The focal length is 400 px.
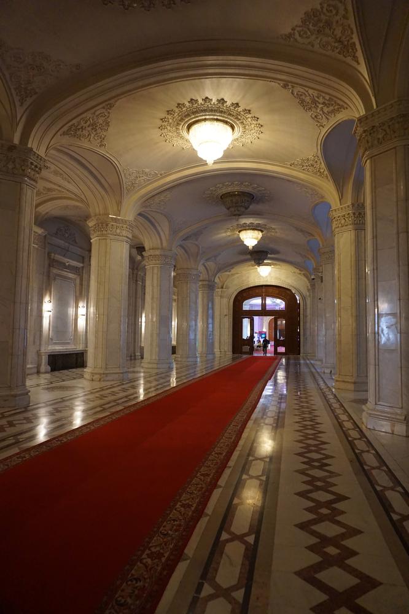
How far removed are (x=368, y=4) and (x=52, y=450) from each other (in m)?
5.41

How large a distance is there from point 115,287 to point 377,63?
251 inches

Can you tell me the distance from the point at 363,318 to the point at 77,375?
6.92 m

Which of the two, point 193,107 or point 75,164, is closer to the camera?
point 193,107

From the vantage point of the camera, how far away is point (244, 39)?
16.0 feet

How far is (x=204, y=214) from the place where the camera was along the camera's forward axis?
1162 cm

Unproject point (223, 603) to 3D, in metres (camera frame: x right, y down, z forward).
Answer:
(0.08, 1.18, 1.59)

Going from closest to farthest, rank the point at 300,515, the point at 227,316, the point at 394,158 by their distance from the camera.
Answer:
1. the point at 300,515
2. the point at 394,158
3. the point at 227,316

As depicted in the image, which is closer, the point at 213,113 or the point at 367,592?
the point at 367,592

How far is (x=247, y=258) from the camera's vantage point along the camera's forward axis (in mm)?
19062

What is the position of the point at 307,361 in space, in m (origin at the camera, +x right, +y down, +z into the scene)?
(4.41, 2.33, 17.08)

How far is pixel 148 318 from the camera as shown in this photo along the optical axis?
12.2 metres

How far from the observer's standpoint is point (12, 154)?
557cm

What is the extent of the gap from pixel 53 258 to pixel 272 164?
7.01 metres

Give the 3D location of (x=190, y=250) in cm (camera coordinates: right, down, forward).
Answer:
(-53, -218, 1530)

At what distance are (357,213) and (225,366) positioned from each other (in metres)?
7.37

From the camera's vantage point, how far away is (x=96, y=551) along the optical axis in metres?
1.91

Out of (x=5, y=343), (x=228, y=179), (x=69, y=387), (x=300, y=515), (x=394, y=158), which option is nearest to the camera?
(x=300, y=515)

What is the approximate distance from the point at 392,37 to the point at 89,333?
7.51 metres

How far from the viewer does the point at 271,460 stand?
3408 mm

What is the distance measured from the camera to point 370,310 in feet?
15.2

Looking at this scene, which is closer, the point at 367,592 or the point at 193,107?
the point at 367,592

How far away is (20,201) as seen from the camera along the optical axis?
5.62 metres
